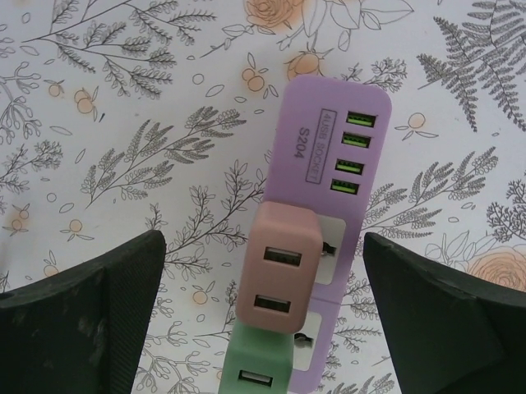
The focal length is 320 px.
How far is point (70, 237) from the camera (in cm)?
20.2
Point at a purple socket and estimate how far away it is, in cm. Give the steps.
Position in the image: (313, 123)
Edges: (267, 181), (367, 203)
Span in pixels = √((367 - 267)² + (203 - 181)²) = 102 px
Actual span ≈ 4.8 cm
Depth = focal length · actual span / span in pixels = 320 · 4.8 / 102 = 15.1 cm
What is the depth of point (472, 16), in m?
0.159
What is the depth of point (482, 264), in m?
0.178
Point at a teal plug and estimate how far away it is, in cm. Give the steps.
Position in the image: (258, 359)
Edges: (225, 355), (292, 368)
Span in pixels = √((292 - 225)² + (368 - 355)²) = 68 px
Actual span ≈ 2.5 cm
Depth = focal length · actual span / span in pixels = 320 · 2.5 / 68 = 11.8 cm
